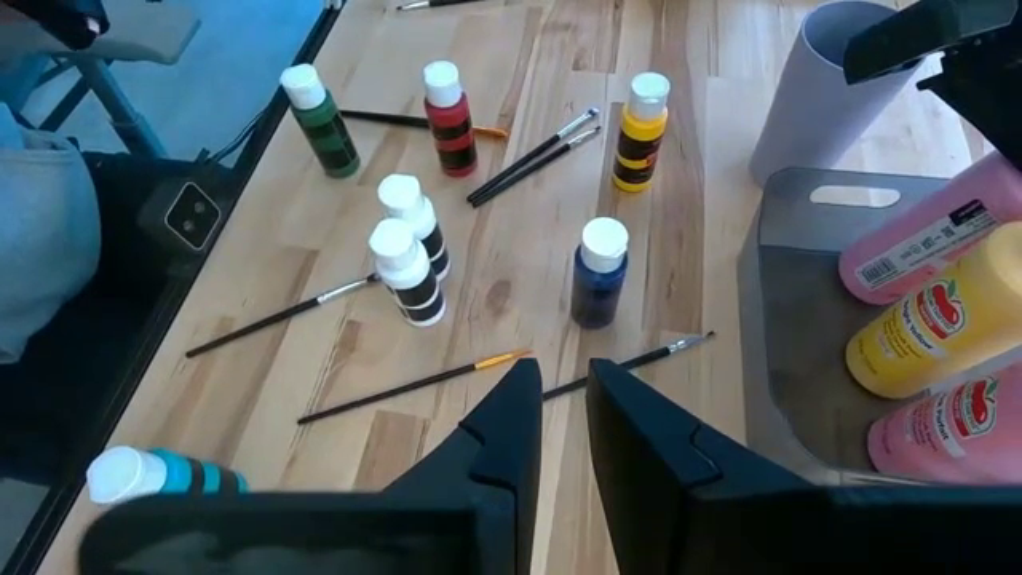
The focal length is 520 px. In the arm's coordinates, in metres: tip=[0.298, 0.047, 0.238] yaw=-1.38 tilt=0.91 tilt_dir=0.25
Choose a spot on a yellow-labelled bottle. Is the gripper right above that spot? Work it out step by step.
Yellow-labelled bottle: at (949, 328)
Going straight down, the gripper lands at: (571, 522)
Error right in the picture ≈ 0.196 m
Error up in the picture ≈ 0.077 m
Picture right, in the arm's axes = (cos(yaw), sin(yaw)) = (cos(-1.38), sin(-1.38)) = (0.190, -0.982)
Picture up, in the arm's axes = (-sin(yaw), cos(yaw)) = (0.982, 0.190)
Move = error right × picture right + error up × picture up = 0.196 × (0.190, -0.982) + 0.077 × (0.982, 0.190) = (0.113, -0.178) m
Goal = tip + move = (0.298, 0.047) + (0.113, -0.178) = (0.411, -0.131) m
Distance to move = √(0.113² + (-0.178)²) = 0.211 m
Lined up (within 0.02 m)? 0.211 ≥ 0.02, so no
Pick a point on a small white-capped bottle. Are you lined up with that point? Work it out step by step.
Small white-capped bottle: at (403, 265)
Going straight down, the gripper lands at: (571, 522)
Error right in the picture ≈ -0.096 m
Error up in the picture ≈ 0.135 m
Picture right, in the arm's axes = (cos(yaw), sin(yaw)) = (cos(-1.38), sin(-1.38)) = (0.190, -0.982)
Picture up, in the arm's axes = (-sin(yaw), cos(yaw)) = (0.982, 0.190)
Move = error right × picture right + error up × picture up = -0.096 × (0.190, -0.982) + 0.135 × (0.982, 0.190) = (0.114, 0.120) m
Goal = tip + move = (0.298, 0.047) + (0.114, 0.120) = (0.412, 0.167) m
Distance to move = √(0.114² + 0.120²) = 0.166 m
Lined up (within 0.02 m)? 0.166 ≥ 0.02, so no
